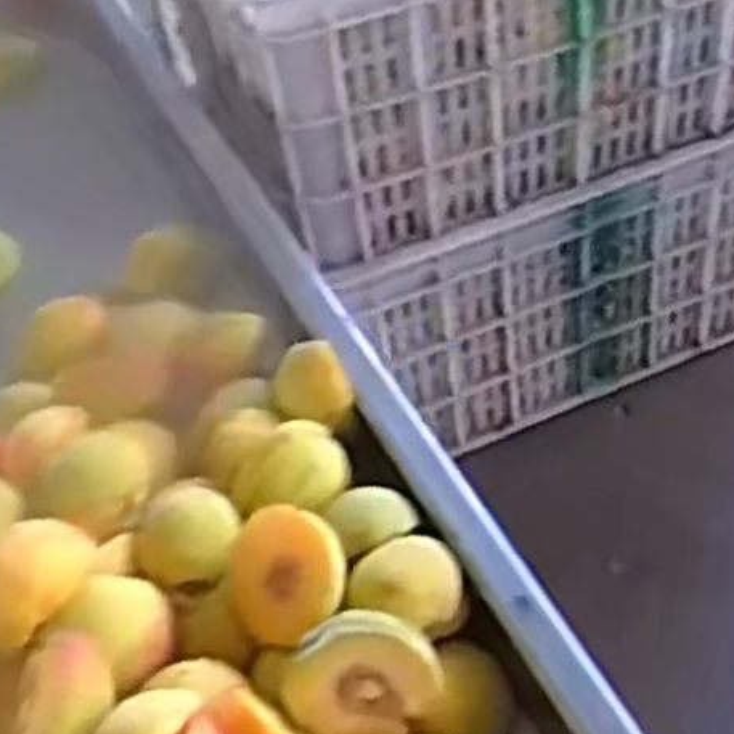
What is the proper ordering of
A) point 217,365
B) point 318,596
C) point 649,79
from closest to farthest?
point 318,596
point 217,365
point 649,79

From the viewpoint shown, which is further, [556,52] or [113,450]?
[556,52]

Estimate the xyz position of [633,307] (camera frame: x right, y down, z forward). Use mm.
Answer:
(274, -61, 1197)

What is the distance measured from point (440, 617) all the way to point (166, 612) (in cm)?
12.9

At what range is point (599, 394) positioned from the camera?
4.123 feet

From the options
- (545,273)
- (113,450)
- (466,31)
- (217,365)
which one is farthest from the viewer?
(545,273)

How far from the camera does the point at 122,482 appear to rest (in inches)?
23.79

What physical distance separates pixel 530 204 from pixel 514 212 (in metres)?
0.016

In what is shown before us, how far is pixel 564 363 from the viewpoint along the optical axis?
47.48 inches

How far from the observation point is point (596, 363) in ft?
4.046

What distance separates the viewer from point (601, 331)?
1.200 m

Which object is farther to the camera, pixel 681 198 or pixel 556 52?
pixel 681 198

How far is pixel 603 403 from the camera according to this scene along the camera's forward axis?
1254 mm

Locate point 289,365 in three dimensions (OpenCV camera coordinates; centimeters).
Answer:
(-4.1, -0.1, 65.3)

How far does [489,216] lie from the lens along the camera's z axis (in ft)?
3.338

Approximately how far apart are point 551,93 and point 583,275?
230mm

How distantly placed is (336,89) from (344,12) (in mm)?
64

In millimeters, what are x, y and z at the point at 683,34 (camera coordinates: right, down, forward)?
(267, -281, 972)

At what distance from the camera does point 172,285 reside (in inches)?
29.89

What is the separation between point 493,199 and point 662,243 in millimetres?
234

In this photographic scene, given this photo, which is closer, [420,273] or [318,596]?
[318,596]

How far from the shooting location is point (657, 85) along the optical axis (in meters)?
1.000

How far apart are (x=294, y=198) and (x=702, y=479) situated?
537 millimetres
